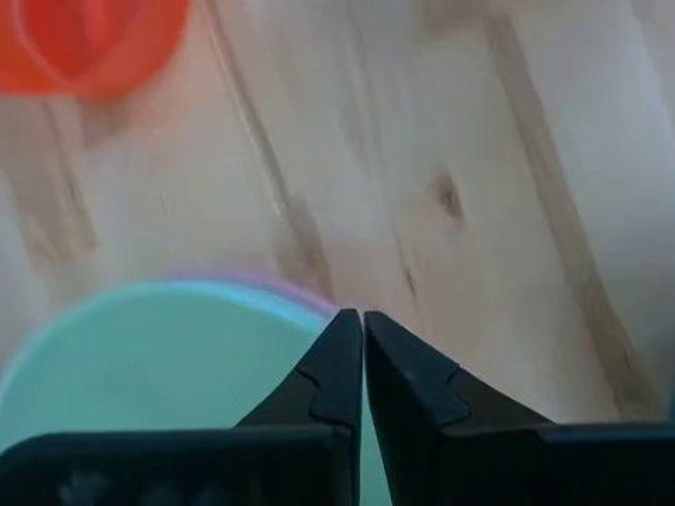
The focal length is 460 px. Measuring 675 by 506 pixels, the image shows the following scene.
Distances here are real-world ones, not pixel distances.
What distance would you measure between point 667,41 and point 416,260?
131 mm

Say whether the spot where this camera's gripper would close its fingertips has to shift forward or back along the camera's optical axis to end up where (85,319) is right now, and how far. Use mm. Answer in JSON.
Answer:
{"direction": "forward", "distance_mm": 43}

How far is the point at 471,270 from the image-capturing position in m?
0.201

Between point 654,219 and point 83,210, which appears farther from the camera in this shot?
point 83,210

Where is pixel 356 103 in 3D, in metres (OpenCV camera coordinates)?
(0.008, -0.067, 0.205)

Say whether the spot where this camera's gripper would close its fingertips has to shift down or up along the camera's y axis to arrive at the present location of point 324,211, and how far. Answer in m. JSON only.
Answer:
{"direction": "up", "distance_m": 0.037}

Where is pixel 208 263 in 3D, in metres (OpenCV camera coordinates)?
(-0.063, 0.005, 0.222)

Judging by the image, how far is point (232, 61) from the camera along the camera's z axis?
0.700 feet

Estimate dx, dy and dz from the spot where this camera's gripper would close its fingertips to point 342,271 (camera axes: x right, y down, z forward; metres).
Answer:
(-0.007, -0.010, 0.102)

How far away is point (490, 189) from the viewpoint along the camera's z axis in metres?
0.197

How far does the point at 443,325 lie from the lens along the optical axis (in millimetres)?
205

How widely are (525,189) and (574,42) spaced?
0.204ft

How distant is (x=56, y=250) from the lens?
237 millimetres

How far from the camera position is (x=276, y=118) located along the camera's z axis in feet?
0.694

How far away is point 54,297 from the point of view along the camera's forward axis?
23.9cm

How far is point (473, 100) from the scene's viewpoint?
19.6 cm

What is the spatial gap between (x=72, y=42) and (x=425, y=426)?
252 mm

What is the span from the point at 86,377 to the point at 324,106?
0.147 metres

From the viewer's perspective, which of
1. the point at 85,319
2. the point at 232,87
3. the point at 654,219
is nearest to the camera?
the point at 85,319

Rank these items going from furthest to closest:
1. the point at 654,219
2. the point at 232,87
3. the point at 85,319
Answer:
1. the point at 232,87
2. the point at 654,219
3. the point at 85,319

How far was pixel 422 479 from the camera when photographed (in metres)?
0.069

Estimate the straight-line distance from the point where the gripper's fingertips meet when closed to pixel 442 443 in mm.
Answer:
49

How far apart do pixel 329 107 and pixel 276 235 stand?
0.063 meters

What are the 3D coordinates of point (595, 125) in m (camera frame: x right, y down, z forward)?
(0.106, -0.052, 0.189)

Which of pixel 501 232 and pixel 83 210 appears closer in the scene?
pixel 501 232

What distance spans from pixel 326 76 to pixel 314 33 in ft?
0.068

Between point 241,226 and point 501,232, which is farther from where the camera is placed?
point 241,226
